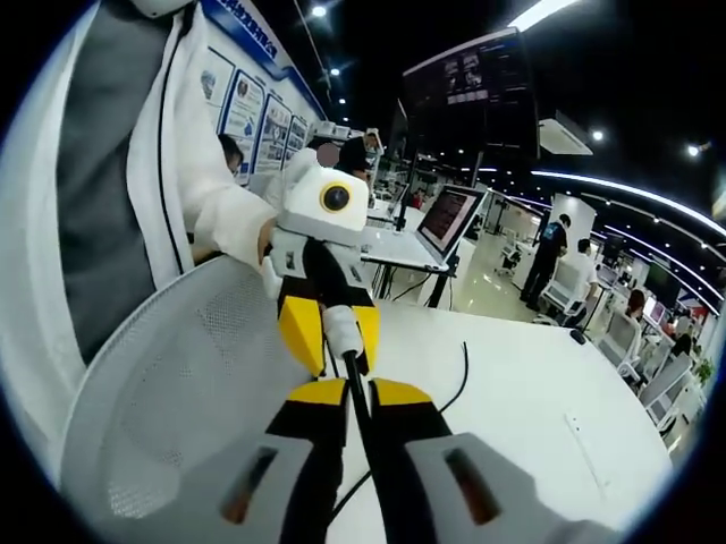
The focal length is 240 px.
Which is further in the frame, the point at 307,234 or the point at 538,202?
the point at 538,202

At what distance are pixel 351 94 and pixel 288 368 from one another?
16.542ft

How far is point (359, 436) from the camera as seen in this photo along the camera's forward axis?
0.970ft

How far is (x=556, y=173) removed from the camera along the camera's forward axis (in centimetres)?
360.4

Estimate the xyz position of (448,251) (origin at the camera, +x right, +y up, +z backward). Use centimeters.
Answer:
(23.9, 6.3, -63.7)

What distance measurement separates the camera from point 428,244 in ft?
2.539

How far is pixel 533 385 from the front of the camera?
44.5cm

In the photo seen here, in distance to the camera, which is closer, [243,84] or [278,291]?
[278,291]

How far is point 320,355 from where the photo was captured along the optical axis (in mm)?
131

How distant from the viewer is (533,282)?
10.074ft

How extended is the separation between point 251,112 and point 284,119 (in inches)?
40.30

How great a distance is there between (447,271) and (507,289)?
3.883 meters

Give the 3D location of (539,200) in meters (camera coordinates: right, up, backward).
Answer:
(4.645, 1.938, -4.826)

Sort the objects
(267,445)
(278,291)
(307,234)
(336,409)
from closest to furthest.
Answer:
(267,445) < (336,409) < (278,291) < (307,234)

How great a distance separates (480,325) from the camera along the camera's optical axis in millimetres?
697

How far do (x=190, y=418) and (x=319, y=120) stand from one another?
577.9 cm

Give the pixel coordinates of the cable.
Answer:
[361,401]

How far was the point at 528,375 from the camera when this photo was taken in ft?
1.582
